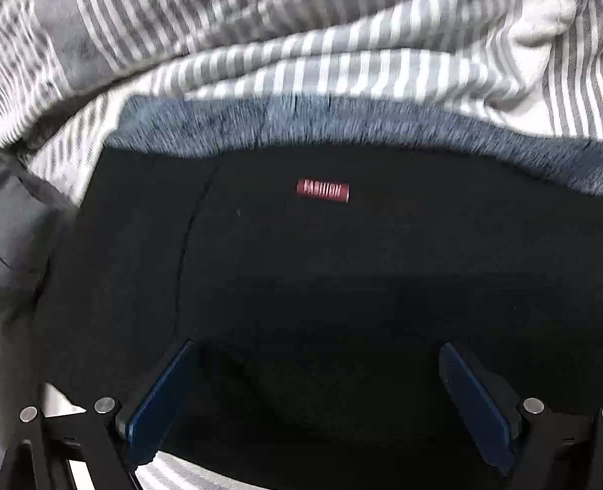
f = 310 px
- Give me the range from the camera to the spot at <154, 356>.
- around 12.4 cm
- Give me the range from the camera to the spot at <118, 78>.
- around 21.7 cm
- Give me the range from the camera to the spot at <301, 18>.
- around 17.8 cm
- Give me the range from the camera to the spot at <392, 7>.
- around 16.5 cm
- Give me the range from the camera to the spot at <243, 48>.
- around 19.5 cm
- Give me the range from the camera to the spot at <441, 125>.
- around 12.7 cm
